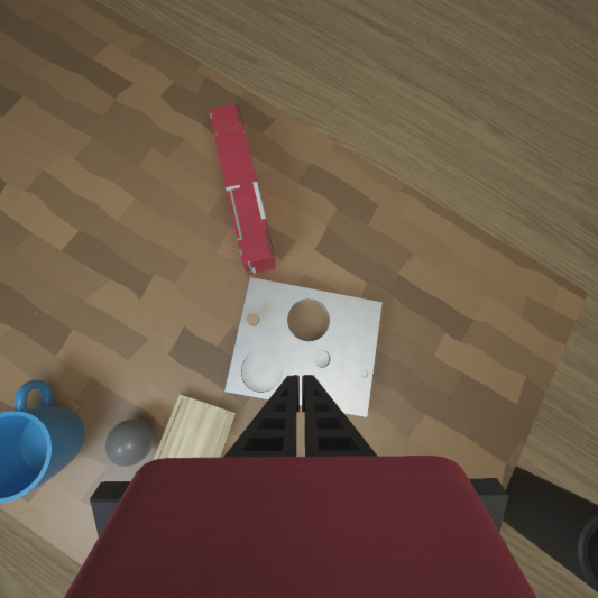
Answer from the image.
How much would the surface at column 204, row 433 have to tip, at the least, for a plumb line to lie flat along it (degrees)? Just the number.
90
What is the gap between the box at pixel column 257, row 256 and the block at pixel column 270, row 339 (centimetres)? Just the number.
0.8
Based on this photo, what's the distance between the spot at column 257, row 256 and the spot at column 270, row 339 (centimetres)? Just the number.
10.3
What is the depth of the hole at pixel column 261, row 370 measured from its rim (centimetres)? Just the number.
0.7
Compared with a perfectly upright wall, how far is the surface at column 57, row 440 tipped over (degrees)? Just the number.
1
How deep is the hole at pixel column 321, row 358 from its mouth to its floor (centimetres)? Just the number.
1.4
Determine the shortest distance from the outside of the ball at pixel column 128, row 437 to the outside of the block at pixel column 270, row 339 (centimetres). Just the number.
8.9
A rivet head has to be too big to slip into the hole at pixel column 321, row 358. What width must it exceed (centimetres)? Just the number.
2.2
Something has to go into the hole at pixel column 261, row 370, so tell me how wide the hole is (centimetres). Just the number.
5.0
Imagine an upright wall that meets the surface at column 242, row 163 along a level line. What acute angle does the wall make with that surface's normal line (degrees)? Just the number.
0
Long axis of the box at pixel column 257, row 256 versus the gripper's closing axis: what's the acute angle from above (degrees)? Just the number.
76
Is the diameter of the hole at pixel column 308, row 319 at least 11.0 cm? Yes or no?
no
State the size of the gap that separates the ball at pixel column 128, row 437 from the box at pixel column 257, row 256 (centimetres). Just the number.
20.9
